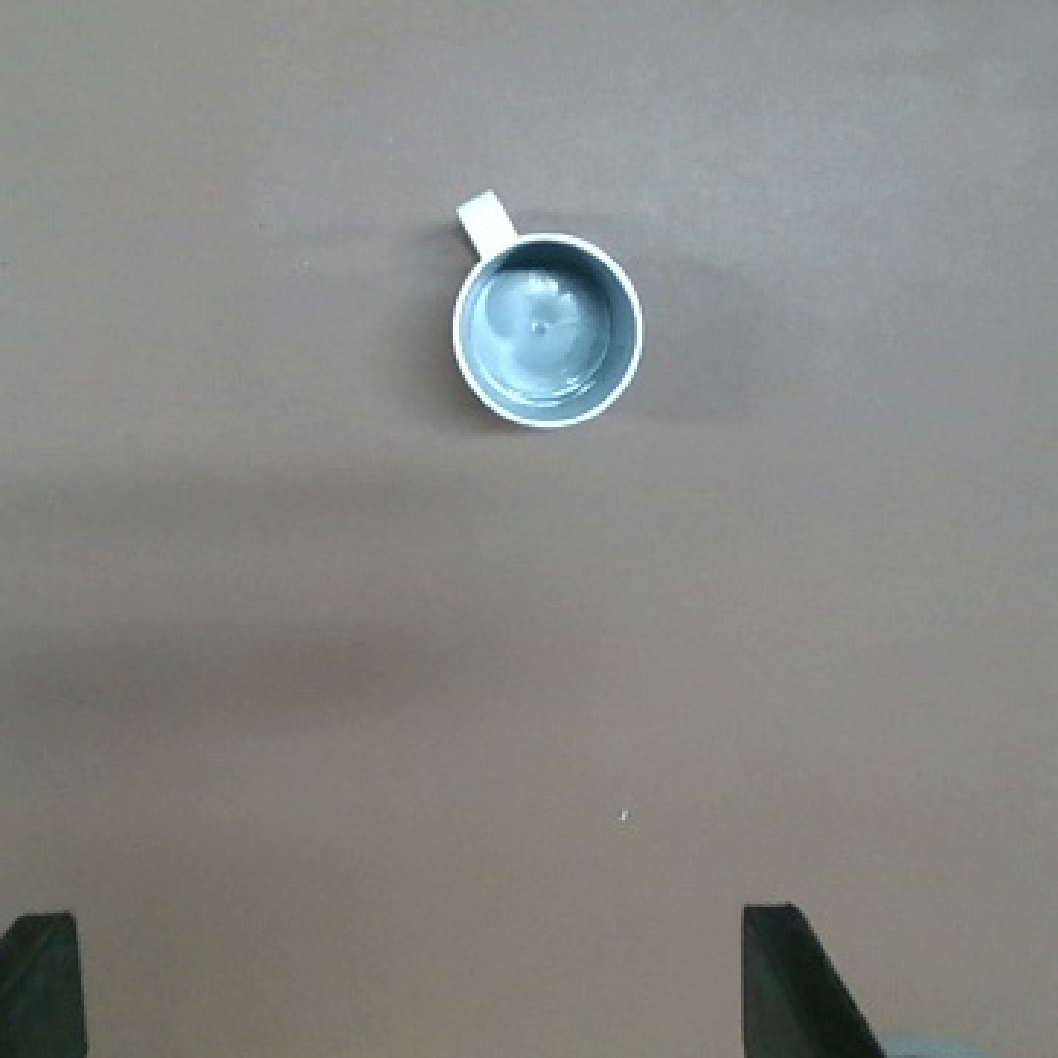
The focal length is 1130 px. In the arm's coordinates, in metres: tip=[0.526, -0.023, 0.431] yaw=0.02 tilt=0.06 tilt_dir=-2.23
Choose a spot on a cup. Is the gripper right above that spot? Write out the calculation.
Cup: at (550, 321)
Spot straight below the gripper: (493, 494)
Offset right in the picture ≈ 0.031 m
Offset up in the picture ≈ 0.089 m
Picture right, in the arm's axes = (cos(yaw), sin(yaw)) = (cos(0.02), sin(0.02)) = (1.000, 0.020)
Picture up, in the arm's axes = (-sin(yaw), cos(yaw)) = (-0.020, 1.000)
Move = offset right * picture right + offset up * picture up = 0.031 * (1.000, 0.020) + 0.089 * (-0.020, 1.000) = (0.029, 0.090) m
Goal = tip + move = (0.526, -0.023) + (0.029, 0.090) = (0.555, 0.067) m
Length of the move = sqrt(0.029^2 + 0.090^2) = 0.095 m
Lined up (within 0.02 m)? 0.095 >= 0.02, so no
